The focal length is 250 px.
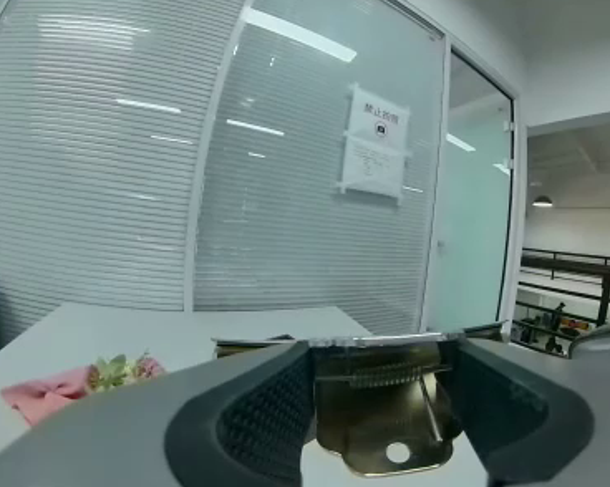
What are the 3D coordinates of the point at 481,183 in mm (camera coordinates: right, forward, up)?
(1284, 1512, 454)

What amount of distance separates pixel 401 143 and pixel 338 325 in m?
0.888

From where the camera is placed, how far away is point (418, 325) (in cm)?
126.8

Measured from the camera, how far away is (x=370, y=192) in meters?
1.089

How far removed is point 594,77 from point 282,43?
2358 millimetres

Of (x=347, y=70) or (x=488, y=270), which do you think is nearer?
(x=347, y=70)

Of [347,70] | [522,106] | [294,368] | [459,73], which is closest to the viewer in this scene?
[294,368]

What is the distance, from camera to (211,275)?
0.922 metres

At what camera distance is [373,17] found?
991 mm

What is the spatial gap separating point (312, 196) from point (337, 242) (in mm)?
221

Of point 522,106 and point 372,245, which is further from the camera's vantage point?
point 522,106

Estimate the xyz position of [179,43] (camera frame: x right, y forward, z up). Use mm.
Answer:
(-515, 790, 713)

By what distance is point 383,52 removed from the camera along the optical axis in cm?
103.1

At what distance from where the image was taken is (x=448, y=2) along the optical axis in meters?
1.121

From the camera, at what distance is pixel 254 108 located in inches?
35.49

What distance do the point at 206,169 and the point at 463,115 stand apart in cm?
164.2

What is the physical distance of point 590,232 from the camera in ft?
6.453

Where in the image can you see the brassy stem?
[378,431]
